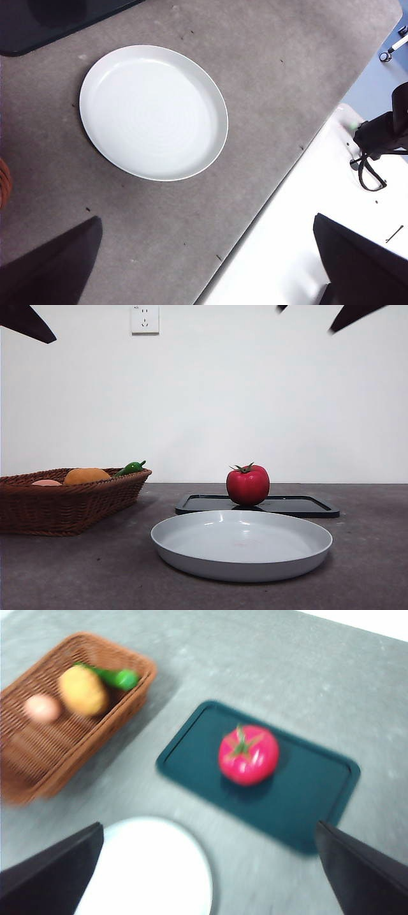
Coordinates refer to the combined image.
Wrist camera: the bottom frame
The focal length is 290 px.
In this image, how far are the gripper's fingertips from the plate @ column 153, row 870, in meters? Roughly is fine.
0.28 meters
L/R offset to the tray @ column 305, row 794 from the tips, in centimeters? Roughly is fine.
13 centimeters to the right
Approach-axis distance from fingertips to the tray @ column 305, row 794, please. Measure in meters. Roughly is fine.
0.25 meters
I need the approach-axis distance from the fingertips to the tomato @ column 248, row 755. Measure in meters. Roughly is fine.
0.23 meters
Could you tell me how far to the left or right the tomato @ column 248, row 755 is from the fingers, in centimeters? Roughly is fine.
5 centimeters to the right
